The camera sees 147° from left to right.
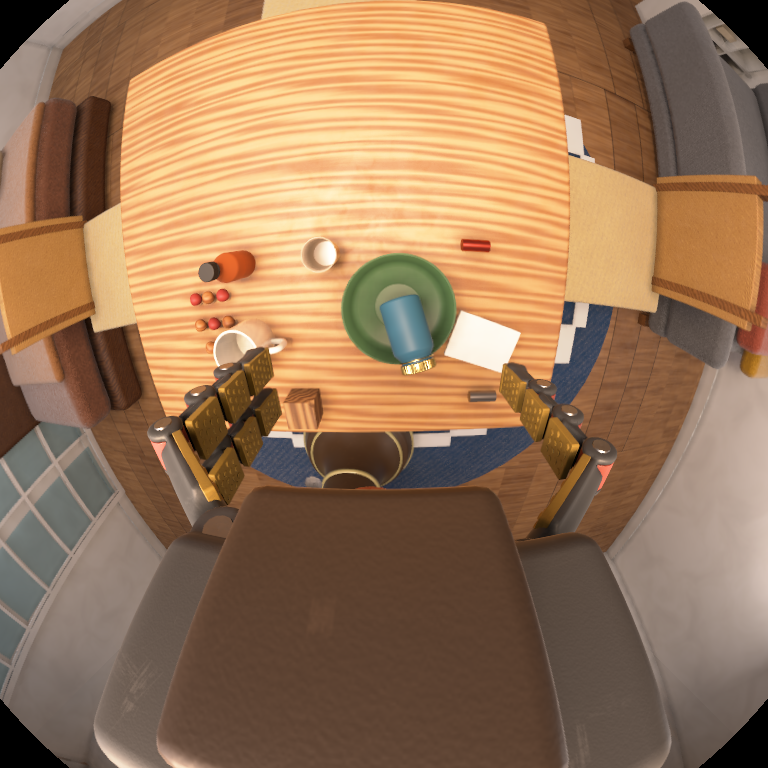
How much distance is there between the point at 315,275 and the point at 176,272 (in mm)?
307

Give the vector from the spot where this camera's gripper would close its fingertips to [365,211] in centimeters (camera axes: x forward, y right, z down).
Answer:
(27.4, -3.3, -28.5)

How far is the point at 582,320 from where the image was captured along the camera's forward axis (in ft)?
4.00

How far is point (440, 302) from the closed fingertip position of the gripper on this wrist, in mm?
367

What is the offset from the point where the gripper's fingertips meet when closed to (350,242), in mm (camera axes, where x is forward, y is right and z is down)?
(299, -59, -237)

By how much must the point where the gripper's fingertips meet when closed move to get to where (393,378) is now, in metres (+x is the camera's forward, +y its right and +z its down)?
(0.412, 0.016, -0.008)

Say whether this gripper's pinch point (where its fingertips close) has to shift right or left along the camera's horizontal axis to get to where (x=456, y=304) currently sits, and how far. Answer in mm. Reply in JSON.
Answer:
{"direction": "right", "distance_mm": 128}

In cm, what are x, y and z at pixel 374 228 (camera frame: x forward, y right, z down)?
(45.6, -1.6, -26.1)

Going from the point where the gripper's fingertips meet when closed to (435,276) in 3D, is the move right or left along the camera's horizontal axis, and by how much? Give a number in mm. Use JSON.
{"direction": "right", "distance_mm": 83}

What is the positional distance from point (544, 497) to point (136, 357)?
2.82m

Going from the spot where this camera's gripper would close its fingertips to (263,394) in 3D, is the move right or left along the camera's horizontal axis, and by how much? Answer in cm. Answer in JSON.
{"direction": "left", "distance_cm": 7.1}

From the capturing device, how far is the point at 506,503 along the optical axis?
5.916 ft

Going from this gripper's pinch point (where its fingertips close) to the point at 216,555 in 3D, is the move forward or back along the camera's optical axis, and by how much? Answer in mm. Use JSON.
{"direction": "back", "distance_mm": 126}

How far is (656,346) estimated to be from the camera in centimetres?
126.6

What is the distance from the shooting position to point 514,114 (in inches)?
13.44

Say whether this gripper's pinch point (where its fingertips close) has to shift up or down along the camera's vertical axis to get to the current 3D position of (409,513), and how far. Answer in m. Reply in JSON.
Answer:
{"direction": "down", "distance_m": 0.017}

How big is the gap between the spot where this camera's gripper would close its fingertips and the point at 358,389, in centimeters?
42.8

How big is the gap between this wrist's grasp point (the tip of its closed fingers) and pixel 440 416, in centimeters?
47.0

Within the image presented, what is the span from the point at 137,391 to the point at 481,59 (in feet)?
6.94

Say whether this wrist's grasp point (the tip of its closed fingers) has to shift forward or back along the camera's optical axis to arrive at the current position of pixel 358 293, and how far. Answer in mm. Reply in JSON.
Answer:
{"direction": "forward", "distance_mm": 323}
